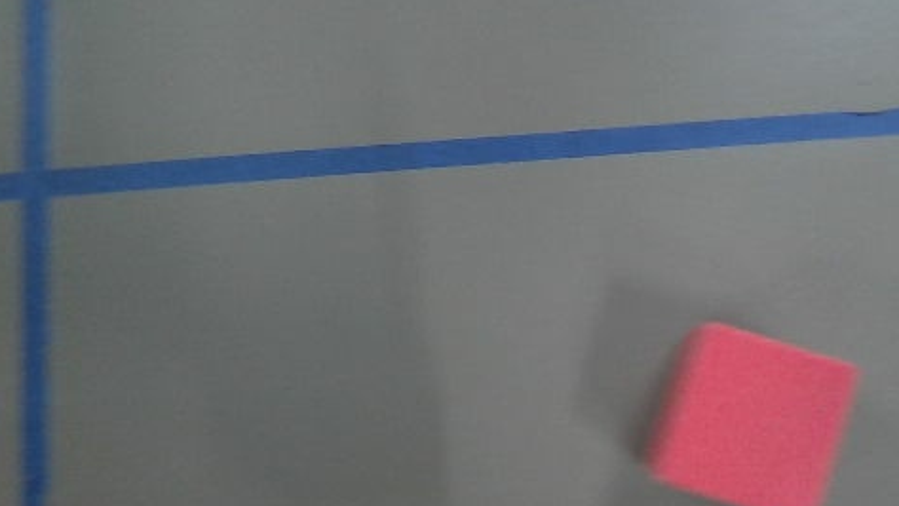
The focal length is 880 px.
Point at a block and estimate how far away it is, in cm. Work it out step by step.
Location: (747, 436)
Edge pixels: (728, 504), (776, 341)
Size in the image = sqrt((776 - 728)^2 + (504 - 341)^2) = 170 px
Actual size ≈ 5.3 cm
Depth = focal length * actual size / size in the image = 880 * 5.3 / 170 = 27.4 cm
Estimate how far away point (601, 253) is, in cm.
32.0
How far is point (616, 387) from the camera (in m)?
0.317
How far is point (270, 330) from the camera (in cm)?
31.6
